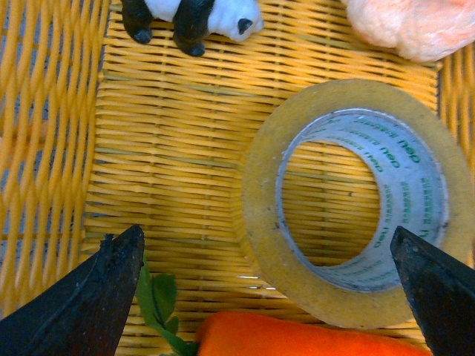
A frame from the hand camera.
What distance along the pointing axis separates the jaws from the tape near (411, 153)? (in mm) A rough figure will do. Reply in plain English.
Ignoring sideways offset, the tape near (411, 153) is ahead of the fingertips along the gripper's pointing direction by 53 millimetres.
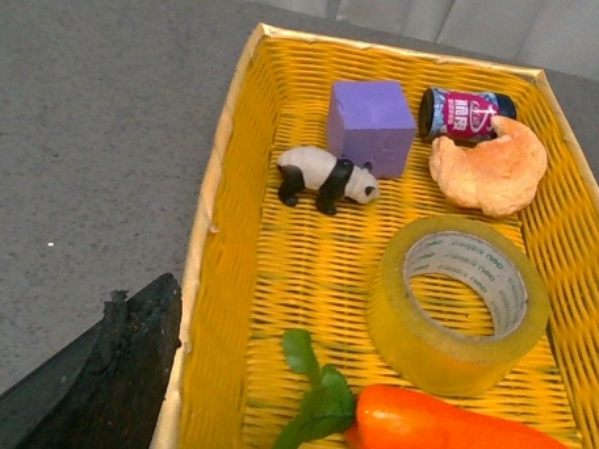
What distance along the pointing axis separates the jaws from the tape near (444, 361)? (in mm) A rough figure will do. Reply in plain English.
Ignoring sideways offset, the tape near (444, 361) is ahead of the fingertips along the gripper's pointing direction by 134 millimetres.
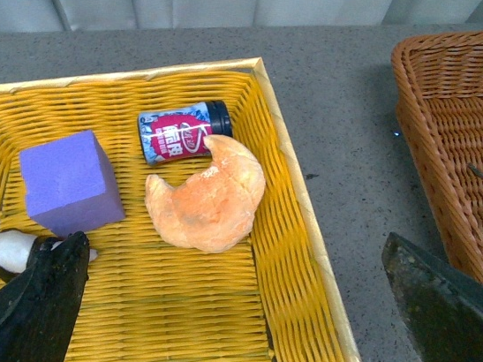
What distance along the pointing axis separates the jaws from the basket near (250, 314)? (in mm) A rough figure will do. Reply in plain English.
Ignoring sideways offset, the basket near (250, 314) is ahead of the fingertips along the gripper's pointing direction by 105 millimetres.
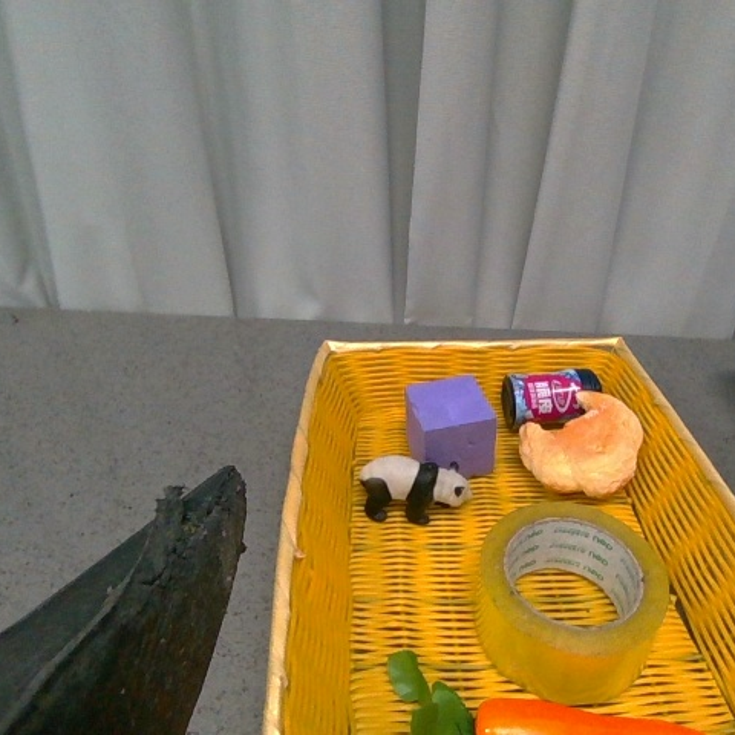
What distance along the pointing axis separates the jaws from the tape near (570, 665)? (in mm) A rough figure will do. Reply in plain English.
Ignoring sideways offset, the tape near (570, 665) is ahead of the fingertips along the gripper's pointing direction by 123 millimetres.
